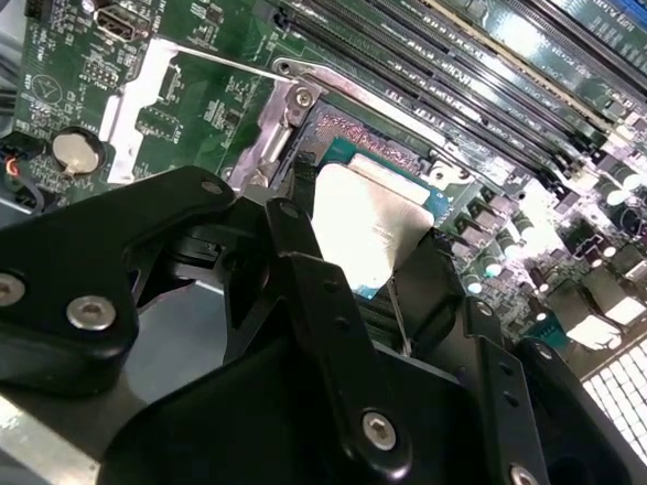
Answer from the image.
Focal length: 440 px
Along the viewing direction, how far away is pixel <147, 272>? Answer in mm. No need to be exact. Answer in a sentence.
The distance between the lens and pixel <147, 272> is 92 mm.
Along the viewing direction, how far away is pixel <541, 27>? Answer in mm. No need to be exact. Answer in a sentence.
The distance between the lens and pixel <541, 27> is 164 mm.
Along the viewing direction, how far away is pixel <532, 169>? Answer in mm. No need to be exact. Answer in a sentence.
The distance between the lens and pixel <532, 169> is 198 mm.
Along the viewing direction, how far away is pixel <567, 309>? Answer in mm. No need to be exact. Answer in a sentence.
The distance between the lens and pixel <567, 309> is 229 mm.
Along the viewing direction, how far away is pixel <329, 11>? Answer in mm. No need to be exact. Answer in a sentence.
The distance between the lens and pixel <329, 11> is 164 mm.
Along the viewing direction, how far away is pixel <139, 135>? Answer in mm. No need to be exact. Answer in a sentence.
The distance between the lens and pixel <139, 135> is 154 mm.
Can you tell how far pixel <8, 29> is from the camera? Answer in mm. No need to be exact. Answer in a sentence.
The z-distance from the camera to pixel <8, 29> is 189 mm.
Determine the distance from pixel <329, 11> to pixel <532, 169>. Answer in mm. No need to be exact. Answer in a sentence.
Going straight from pixel <329, 11> to pixel <532, 169> covers 113 mm.
